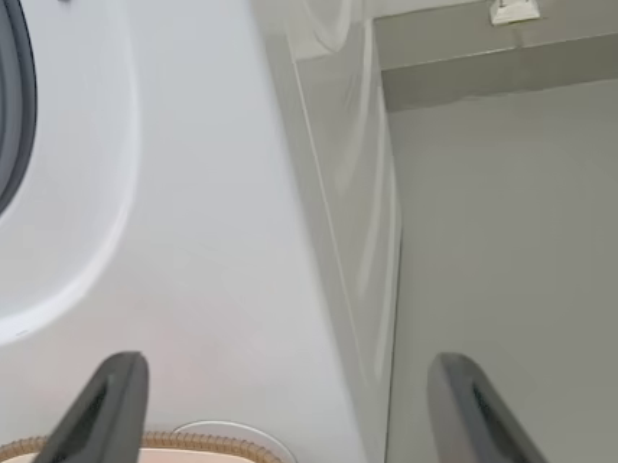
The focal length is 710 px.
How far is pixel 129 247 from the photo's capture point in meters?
0.455

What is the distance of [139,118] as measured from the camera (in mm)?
402

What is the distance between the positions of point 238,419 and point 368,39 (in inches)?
17.33

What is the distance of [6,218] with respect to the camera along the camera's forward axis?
1.591ft

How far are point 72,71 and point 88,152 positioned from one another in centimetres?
5.1

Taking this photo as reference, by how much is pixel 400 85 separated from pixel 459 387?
1.203m

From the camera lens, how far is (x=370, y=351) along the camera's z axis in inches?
24.47

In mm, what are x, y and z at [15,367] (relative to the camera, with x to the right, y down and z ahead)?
(-234, 107, 540)

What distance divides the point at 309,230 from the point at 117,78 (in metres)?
0.141

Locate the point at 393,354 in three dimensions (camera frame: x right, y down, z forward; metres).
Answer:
(0.090, 0.134, 0.765)

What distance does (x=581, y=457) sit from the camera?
62.1 centimetres

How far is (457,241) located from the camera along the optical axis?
3.083ft

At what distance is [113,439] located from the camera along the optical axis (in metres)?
0.087

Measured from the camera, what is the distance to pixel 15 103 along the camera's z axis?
0.426 meters

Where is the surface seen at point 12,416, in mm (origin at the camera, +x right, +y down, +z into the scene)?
(-257, 159, 582)

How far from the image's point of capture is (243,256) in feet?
1.472
